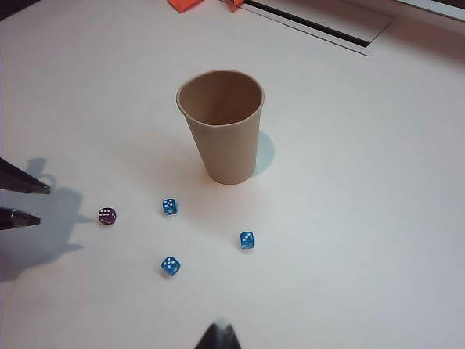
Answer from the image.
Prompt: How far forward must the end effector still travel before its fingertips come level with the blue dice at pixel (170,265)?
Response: Looking down the gripper's axis, the fingertips are behind the blue dice at pixel (170,265) by 16 cm.

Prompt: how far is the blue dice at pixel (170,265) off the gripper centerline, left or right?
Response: The lateral offset of the blue dice at pixel (170,265) from the gripper fingertips is 7 cm left.

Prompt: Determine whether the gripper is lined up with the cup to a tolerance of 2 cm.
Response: No

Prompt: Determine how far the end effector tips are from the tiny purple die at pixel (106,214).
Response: The gap between the jaw tips and the tiny purple die at pixel (106,214) is about 28 cm.

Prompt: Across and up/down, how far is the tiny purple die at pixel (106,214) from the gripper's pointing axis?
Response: The sideways and vertical offset from the gripper's axis to the tiny purple die at pixel (106,214) is 14 cm left and 12 cm down.

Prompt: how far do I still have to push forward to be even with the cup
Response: The fingertips would come level with the cup after a forward move of 28 cm.

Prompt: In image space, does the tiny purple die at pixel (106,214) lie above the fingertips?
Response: Yes.

